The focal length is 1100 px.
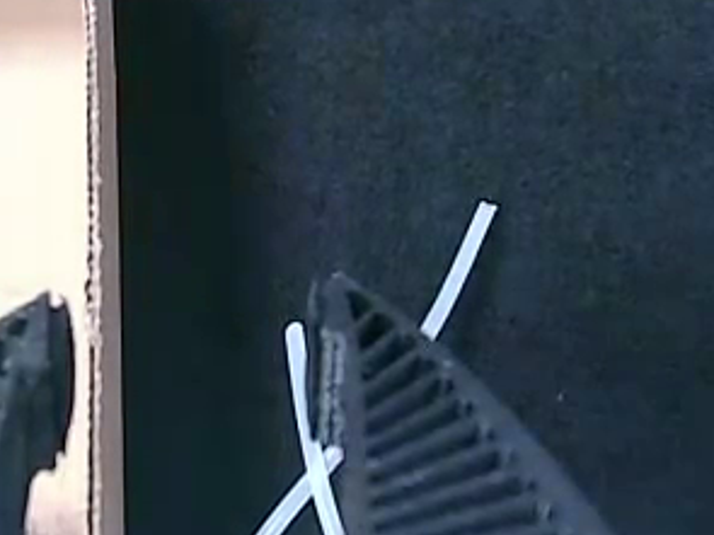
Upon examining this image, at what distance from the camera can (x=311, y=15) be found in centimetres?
22.8

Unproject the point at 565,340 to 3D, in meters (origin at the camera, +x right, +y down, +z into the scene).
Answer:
(0.037, 0.013, 0.210)

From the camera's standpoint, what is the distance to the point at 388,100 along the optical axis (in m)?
0.223

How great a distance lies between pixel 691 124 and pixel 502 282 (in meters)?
0.050

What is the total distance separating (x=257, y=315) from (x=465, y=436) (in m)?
0.096

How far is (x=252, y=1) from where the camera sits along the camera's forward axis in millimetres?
229

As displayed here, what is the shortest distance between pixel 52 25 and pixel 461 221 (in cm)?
9.3

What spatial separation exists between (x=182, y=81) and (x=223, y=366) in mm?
60

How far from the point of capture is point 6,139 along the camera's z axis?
0.213 metres

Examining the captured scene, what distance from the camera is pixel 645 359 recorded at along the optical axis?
0.210 meters

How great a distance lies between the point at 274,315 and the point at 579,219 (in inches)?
2.39

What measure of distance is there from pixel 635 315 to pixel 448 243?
3.5 cm

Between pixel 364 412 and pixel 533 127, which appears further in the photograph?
pixel 533 127

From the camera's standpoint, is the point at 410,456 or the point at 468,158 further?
the point at 468,158

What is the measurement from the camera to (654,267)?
0.216 meters

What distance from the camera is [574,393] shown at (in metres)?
0.207

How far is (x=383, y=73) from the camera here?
8.87 inches

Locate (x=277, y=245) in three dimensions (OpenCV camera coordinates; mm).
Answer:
(-15, -4, 212)

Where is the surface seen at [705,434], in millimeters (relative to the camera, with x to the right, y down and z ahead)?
(59, 28, 207)

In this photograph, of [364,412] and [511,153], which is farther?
[511,153]

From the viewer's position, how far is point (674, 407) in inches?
8.19
